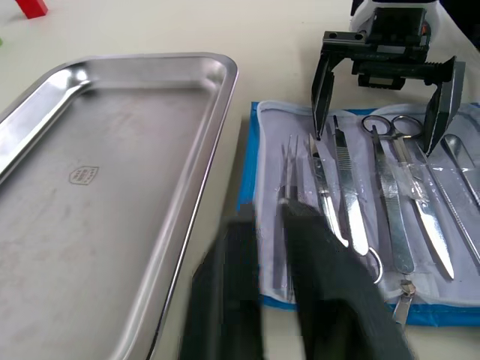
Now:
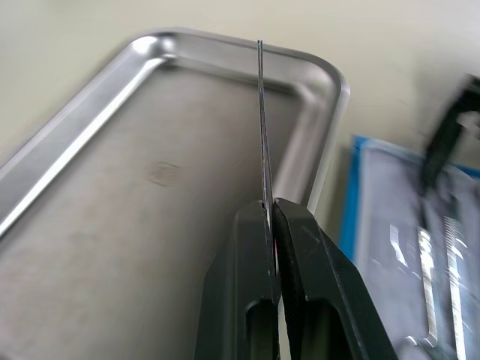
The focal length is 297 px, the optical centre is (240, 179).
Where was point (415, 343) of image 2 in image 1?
hidden
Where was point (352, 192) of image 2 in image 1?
[250, 144]
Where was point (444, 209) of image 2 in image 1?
[334, 142]
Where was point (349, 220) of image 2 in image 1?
[248, 165]
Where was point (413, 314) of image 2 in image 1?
hidden
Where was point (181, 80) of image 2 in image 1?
[99, 100]
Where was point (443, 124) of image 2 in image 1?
[315, 74]
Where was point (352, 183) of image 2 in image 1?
[250, 138]
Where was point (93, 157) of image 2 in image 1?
[19, 178]
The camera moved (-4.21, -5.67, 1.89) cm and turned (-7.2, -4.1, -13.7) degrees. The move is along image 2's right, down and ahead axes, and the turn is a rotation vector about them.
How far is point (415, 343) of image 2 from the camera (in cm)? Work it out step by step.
Match in image 1: hidden, so can't triangulate
Depth by eye ≈ 15.1 cm
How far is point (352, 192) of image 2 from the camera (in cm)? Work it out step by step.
Match in image 1: (250, 144)
Lens distortion: small
Without the rotation = (250, 144) rotated by (7.2, 4.1, 13.7) degrees = (284, 111)
Parallax in y = 111 − 192 = -81 px
Pixels from centre = 111 − 179 = -68 px
Depth = (focal length × move down − pixels from centre × move ahead) / parallax = (297 × (-5.67) − (-68) × 1.89) / (-81) = (-1683.99 − (-128.52)) / (-81) = -1555.47 / (-81) = 19.2 cm
